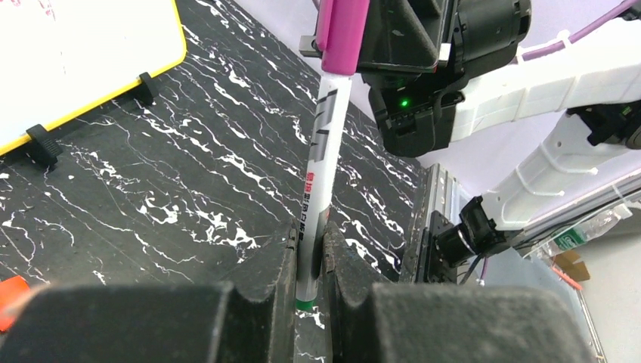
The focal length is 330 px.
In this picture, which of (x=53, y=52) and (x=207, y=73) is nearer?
(x=53, y=52)

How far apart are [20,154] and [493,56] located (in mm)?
433

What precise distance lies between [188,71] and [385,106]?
0.366m

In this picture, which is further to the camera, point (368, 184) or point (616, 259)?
point (616, 259)

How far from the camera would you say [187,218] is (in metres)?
0.372

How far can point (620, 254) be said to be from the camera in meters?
2.312

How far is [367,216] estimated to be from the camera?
56.3 cm

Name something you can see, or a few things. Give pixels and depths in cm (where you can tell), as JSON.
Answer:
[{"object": "slim white-barrelled pen", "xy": [320, 151], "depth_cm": 10.7}, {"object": "purple cap", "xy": [343, 31], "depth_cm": 10.0}, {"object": "orange cap", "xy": [10, 290]}]

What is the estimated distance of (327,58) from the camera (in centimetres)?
10.3

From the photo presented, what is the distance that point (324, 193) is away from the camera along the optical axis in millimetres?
113

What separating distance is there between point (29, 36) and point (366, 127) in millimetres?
590

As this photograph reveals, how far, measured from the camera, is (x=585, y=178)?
722 millimetres

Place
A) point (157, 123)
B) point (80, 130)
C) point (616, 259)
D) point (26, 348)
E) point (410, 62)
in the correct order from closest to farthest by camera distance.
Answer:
1. point (26, 348)
2. point (410, 62)
3. point (80, 130)
4. point (157, 123)
5. point (616, 259)

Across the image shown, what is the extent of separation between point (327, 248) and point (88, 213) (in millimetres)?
306

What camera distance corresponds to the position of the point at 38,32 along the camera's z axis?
29.6 cm

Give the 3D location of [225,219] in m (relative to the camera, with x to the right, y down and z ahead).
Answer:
(-0.109, 0.043, 0.400)

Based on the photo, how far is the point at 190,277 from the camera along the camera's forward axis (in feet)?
1.105

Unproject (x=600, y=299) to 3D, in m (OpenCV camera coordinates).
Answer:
(1.866, 0.746, 2.108)
